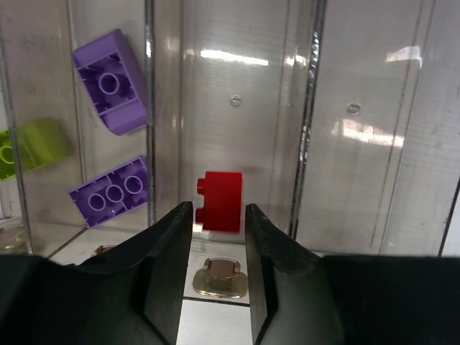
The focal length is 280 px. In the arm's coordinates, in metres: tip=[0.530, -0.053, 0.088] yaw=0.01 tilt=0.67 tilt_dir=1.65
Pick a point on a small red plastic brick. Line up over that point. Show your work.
Small red plastic brick: pixel (220, 192)
Going straight down, the gripper lands at: (217, 205)
Error right in the image: about 0.001 m
Error up in the image: about 0.007 m
Image right, in the arm's axes = (cos(yaw), sin(yaw)) = (cos(0.01), sin(0.01)) = (1.000, 0.010)
Image up, in the arm's axes = (-sin(yaw), cos(yaw)) = (-0.010, 1.000)
Move = error right * image right + error up * image up = 0.001 * (1.000, 0.010) + 0.007 * (-0.010, 1.000) = (0.001, 0.007) m
New position = tip + move = (0.530, -0.053) + (0.001, 0.007) = (0.531, -0.046) m
Distance to move = sqrt(0.001^2 + 0.007^2) = 0.007 m
Already lined up (within 0.02 m)? 0.007 < 0.02, so yes
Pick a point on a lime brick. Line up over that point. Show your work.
Lime brick: pixel (29, 147)
Going straight down, the gripper lands at: (217, 205)
Error right in the image: about -0.112 m
Error up in the image: about 0.030 m
Image right, in the arm's axes = (cos(yaw), sin(yaw)) = (cos(0.01), sin(0.01)) = (1.000, 0.010)
Image up, in the arm's axes = (-sin(yaw), cos(yaw)) = (-0.010, 1.000)
Move = error right * image right + error up * image up = -0.112 * (1.000, 0.010) + 0.030 * (-0.010, 1.000) = (-0.112, 0.029) m
New position = tip + move = (0.530, -0.053) + (-0.112, 0.029) = (0.418, -0.024) m
Distance to move = sqrt((-0.112)^2 + 0.029^2) = 0.116 m
Already lined up (within 0.02 m)? 0.116 >= 0.02, so no
